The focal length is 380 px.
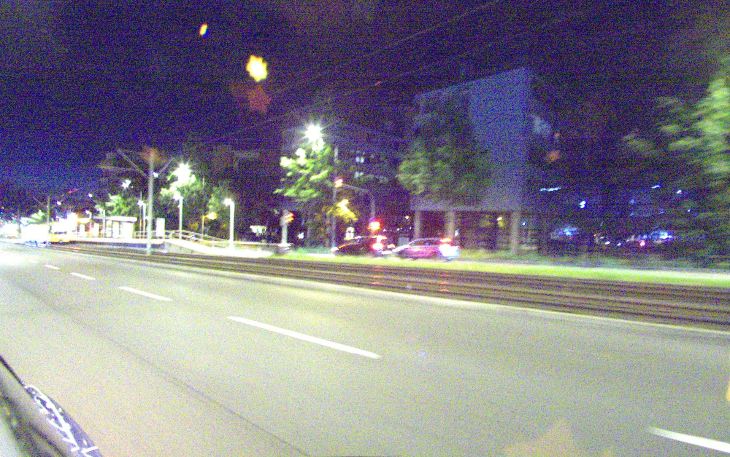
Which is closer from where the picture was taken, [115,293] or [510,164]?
[115,293]

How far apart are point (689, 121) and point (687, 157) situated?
3191mm

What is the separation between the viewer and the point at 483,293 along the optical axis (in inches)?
365

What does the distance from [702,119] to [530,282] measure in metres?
15.4

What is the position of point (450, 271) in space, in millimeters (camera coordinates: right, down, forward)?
(3350, 1587, 13935)

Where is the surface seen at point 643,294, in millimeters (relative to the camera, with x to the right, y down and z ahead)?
(6683, 1543, 8914)

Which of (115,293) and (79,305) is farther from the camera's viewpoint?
(115,293)

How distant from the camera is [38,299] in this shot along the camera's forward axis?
855cm

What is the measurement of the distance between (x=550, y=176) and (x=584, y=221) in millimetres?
7255

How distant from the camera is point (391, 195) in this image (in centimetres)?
7008

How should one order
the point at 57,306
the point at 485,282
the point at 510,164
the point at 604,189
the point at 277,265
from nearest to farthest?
the point at 57,306 → the point at 485,282 → the point at 277,265 → the point at 510,164 → the point at 604,189

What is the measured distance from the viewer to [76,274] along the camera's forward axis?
45.6 feet

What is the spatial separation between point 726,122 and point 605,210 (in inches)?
929

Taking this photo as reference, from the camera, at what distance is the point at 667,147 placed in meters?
21.3

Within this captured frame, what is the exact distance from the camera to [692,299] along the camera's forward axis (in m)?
8.38

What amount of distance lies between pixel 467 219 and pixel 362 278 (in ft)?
130

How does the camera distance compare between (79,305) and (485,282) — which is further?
(485,282)

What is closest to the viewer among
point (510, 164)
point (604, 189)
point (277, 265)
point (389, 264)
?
point (389, 264)

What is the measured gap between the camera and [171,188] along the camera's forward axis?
57.2 meters

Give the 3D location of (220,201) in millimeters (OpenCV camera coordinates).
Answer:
(-22638, -4057, 61809)

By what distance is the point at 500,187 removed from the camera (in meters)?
39.6

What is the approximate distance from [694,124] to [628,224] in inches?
1197

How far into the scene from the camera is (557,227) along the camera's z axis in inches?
1868
